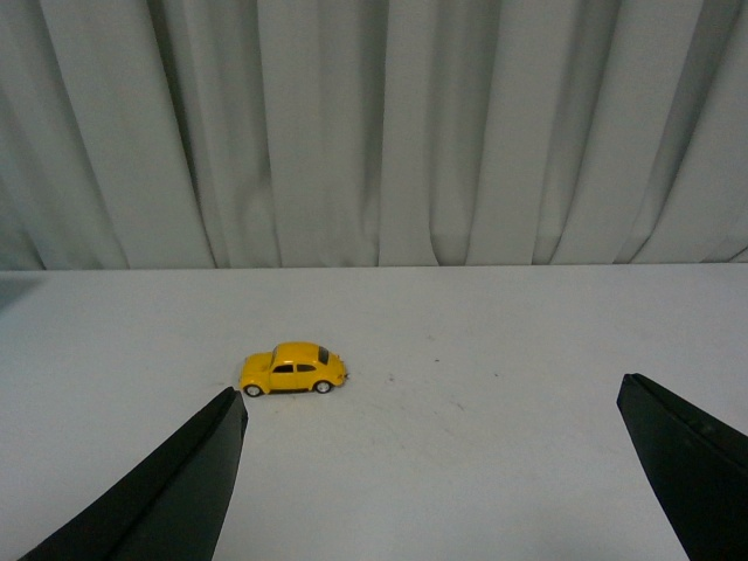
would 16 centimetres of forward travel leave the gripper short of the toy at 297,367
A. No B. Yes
B

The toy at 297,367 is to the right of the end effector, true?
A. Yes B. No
B

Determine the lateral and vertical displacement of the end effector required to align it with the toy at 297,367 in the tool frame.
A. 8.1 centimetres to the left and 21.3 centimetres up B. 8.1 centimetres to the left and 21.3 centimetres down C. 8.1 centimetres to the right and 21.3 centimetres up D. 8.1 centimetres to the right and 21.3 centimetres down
B

